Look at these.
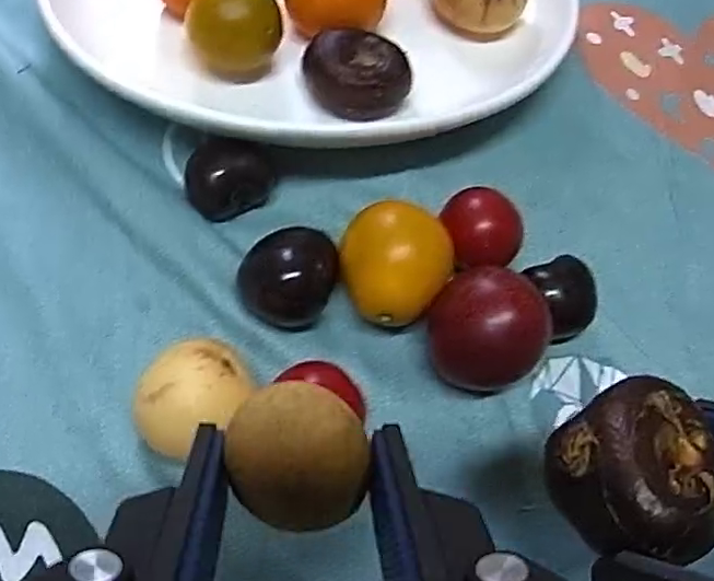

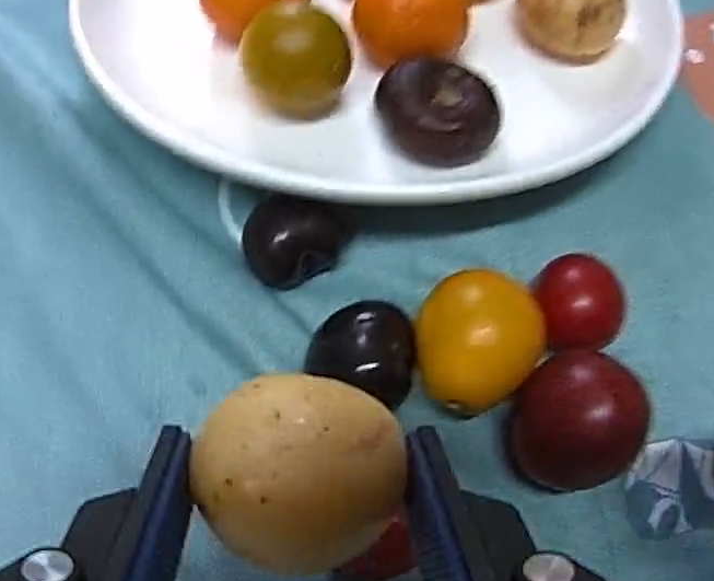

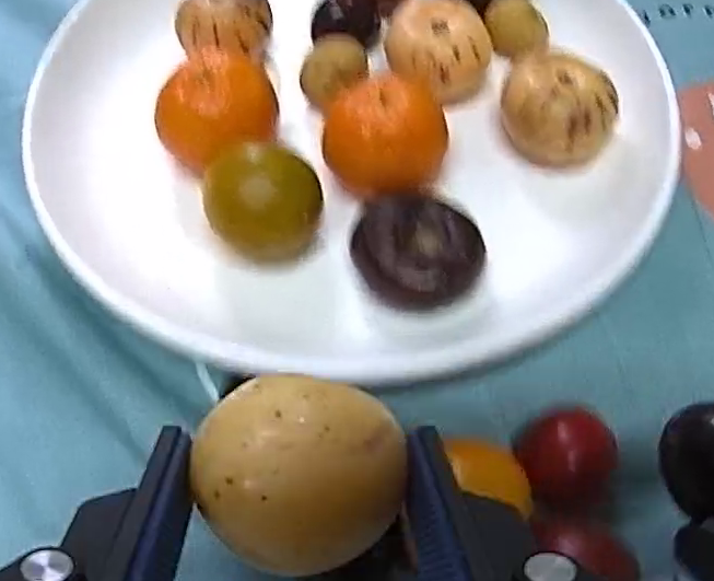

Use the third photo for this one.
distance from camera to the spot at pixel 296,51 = 28 cm
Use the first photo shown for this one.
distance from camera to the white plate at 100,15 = 27 cm
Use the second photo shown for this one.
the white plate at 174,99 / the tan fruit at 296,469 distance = 17 cm
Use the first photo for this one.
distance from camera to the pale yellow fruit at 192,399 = 18 cm
